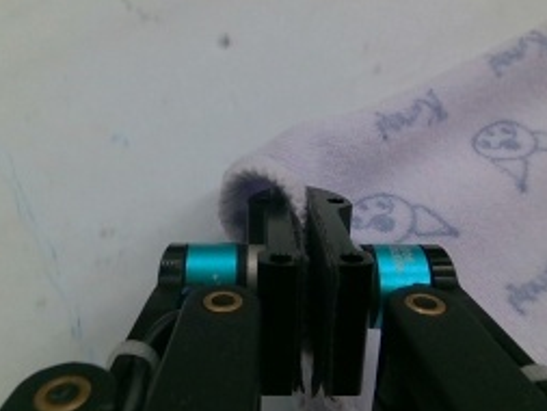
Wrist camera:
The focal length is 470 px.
Q: How far is the point at x=541, y=22 from where the picture was taken?
A: 19.3cm
Q: Which of these is closer to the viewer: the point at x=158, y=98 or the point at x=329, y=223?
A: the point at x=329, y=223
Q: I'd like the distance from the camera to the point at x=122, y=260.
A: 13.3cm
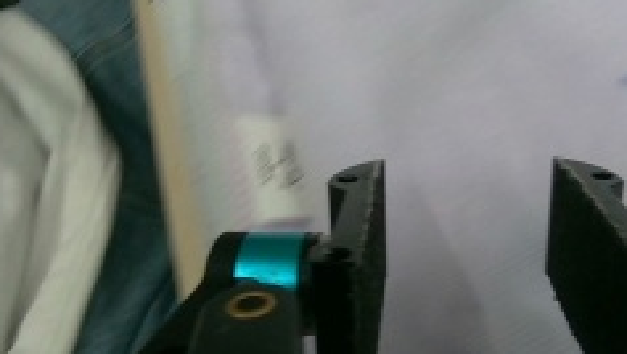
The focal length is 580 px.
Q: How far is the point at x=289, y=262 from where the picture was taken?
A: 8.0cm
Q: Which of these is closer to the viewer: the point at x=585, y=3 or the point at x=572, y=305?
A: the point at x=572, y=305
Q: I'd like the distance from the camera to the point at x=96, y=130.
A: 28.7cm
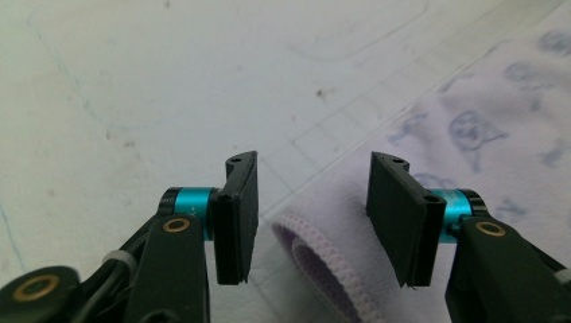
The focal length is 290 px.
Q: How far is the point at x=96, y=53 from where the picture was taken?
A: 20.0cm
Q: Which of these is closer to the viewer: the point at x=260, y=261 or the point at x=208, y=207?
A: the point at x=208, y=207
Q: I'd like the distance from the camera to the point at x=98, y=28.
A: 21.6cm
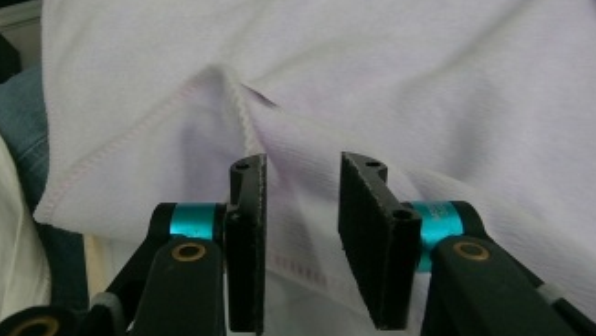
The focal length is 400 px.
Q: How far is the point at x=503, y=35 from where the picture was taken?
A: 17.3cm
Q: Which of these is closer to the viewer: the point at x=545, y=35 or the point at x=293, y=316?
A: the point at x=293, y=316
Q: I'd like the distance from the camera to the point at x=452, y=79.
A: 16.3cm
